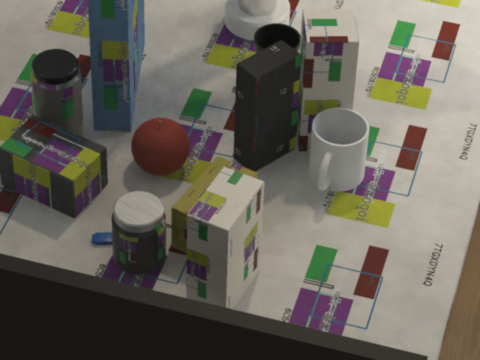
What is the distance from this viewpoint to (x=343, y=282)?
2162mm

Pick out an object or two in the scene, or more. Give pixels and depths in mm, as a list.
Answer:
- mug [338,149]: 2230 mm
- jar [139,232]: 2106 mm

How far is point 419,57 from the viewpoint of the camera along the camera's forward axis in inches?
98.57

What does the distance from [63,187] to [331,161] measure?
14.64 inches

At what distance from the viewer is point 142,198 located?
213.0 cm

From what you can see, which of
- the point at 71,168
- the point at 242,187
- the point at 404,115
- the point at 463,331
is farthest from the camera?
the point at 463,331

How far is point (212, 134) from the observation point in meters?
2.364

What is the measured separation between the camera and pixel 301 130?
231.3 cm

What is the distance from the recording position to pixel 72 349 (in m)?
1.753

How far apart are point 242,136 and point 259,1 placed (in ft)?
0.983

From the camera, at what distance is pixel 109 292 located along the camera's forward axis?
1.675m

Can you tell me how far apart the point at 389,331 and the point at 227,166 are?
318 millimetres

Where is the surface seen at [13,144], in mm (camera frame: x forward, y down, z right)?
(2232, -49, -312)

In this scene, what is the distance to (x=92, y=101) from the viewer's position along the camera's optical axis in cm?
232.3

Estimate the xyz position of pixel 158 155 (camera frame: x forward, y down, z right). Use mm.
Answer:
(2247, -34, -113)

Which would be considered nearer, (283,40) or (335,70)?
(335,70)

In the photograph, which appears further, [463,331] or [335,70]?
[463,331]

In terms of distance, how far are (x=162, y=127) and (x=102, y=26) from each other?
0.533 ft
